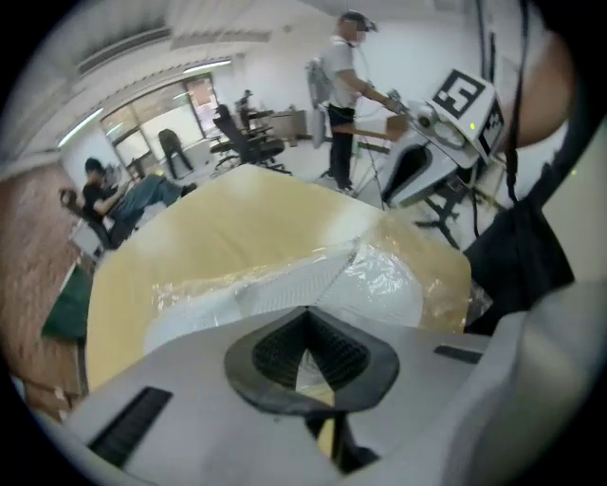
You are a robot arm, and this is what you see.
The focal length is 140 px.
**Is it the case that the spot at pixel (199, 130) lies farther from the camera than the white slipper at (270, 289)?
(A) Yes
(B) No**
(A) Yes

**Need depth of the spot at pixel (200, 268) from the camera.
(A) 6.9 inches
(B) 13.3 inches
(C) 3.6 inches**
(A) 6.9 inches

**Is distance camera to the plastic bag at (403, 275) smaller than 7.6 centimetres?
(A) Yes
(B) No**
(B) No

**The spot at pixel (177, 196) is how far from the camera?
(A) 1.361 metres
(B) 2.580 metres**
(A) 1.361 metres

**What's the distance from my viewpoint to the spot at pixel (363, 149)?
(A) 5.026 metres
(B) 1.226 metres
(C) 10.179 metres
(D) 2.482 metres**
(D) 2.482 metres

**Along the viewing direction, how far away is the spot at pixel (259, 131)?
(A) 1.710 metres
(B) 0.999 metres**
(A) 1.710 metres

